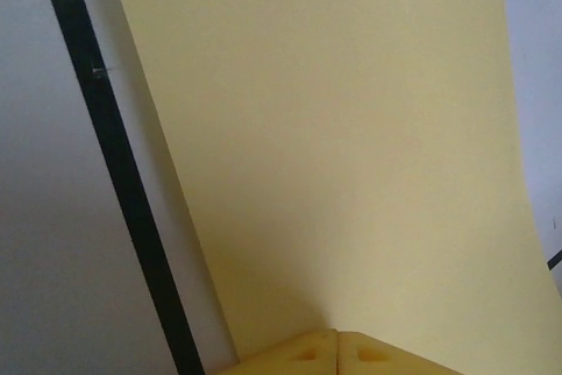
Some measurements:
<question>TCP to the paper @ (x=329, y=138), side/vertical/depth components (cm)? Roughly is fine.</question>
<answer>0 cm left, 4 cm up, 2 cm forward</answer>
